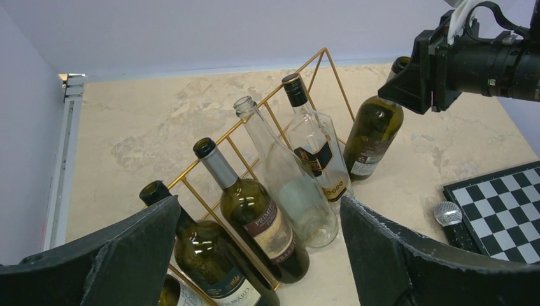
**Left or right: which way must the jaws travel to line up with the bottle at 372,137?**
right

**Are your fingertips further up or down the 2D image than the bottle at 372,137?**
down

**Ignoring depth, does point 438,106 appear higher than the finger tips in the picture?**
yes

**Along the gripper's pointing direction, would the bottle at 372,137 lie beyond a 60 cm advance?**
no

